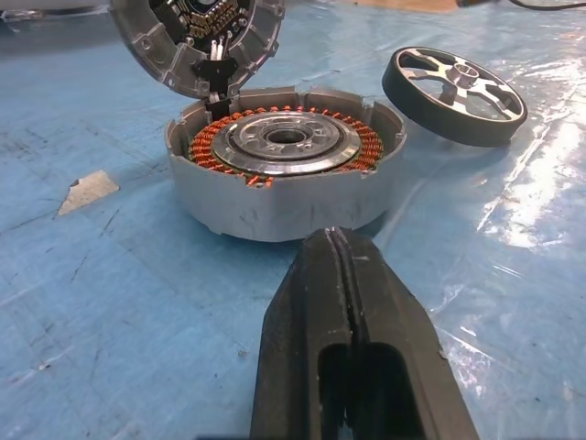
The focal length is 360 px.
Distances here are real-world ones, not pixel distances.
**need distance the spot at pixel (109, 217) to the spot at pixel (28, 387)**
Looks like 7.3 cm.

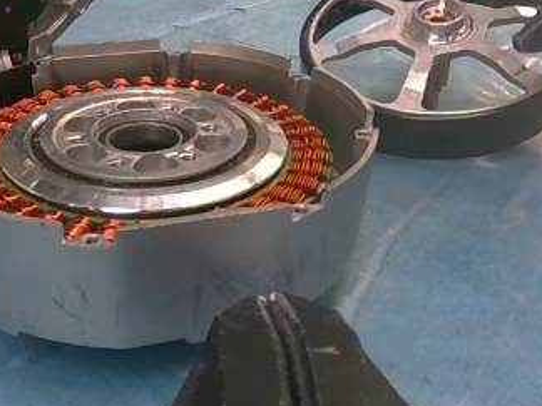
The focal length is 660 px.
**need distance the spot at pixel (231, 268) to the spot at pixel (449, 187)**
Looks like 9.6 cm.

